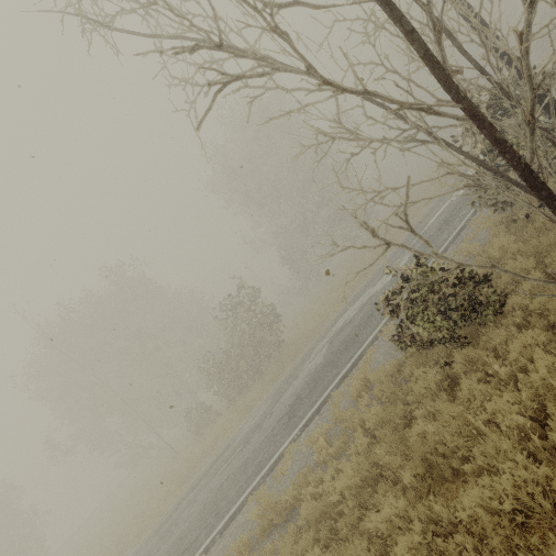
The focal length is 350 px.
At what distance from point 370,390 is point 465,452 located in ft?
13.6

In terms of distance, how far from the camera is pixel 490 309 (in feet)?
20.6

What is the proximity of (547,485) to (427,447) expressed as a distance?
63.4 inches

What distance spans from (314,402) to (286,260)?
22.1 m

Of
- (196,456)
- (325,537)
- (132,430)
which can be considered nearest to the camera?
(325,537)

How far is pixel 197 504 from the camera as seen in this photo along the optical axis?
40.6ft

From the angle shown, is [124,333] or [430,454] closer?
[430,454]

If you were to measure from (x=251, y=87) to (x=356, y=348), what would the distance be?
831cm

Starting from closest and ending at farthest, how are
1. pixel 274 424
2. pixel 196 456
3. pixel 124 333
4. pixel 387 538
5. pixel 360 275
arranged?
pixel 387 538, pixel 274 424, pixel 196 456, pixel 360 275, pixel 124 333

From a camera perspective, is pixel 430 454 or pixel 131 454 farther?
pixel 131 454

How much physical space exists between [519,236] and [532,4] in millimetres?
6454

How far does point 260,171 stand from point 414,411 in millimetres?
28896

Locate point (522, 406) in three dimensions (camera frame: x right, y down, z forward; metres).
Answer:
(3.22, 1.68, 4.47)

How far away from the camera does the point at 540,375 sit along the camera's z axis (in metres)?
4.31

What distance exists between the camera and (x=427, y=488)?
516 cm

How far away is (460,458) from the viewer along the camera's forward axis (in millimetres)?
4929

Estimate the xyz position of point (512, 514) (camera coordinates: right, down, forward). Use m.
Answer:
(2.61, 2.63, 3.77)

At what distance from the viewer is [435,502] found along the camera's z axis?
15.3ft

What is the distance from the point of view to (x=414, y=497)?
4815 millimetres

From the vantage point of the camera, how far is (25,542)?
29500 millimetres

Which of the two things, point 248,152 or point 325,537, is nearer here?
point 325,537

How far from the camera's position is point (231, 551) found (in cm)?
836
